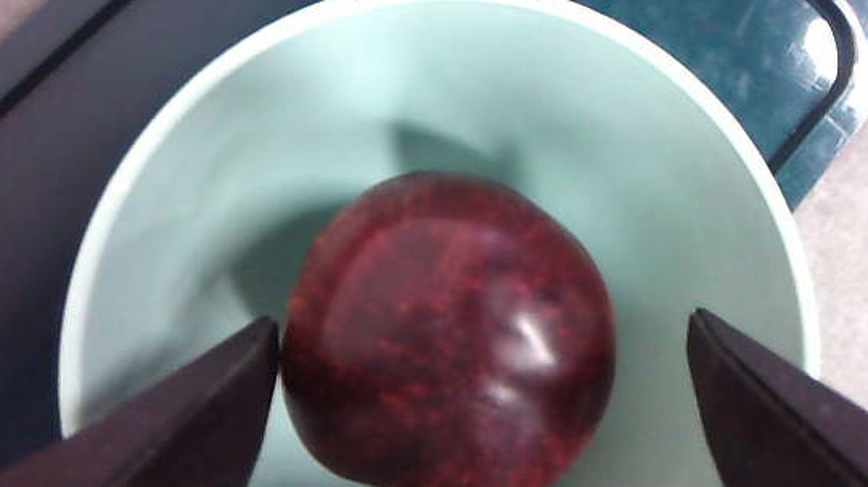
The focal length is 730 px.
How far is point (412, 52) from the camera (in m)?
0.142
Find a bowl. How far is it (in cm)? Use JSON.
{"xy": [683, 142], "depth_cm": 13.7}
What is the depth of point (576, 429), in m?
0.116
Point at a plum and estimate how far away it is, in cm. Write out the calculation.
Pixel: (483, 323)
Endpoints: (297, 281), (607, 404)
Size in the image = √((607 - 297)² + (404 - 281)²) = 334 px
Actual size ≈ 5.5 cm
Distance from the camera = focal length · actual size / size in the image = 730 · 5.5 / 334 = 12.0 cm
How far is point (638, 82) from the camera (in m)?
0.133
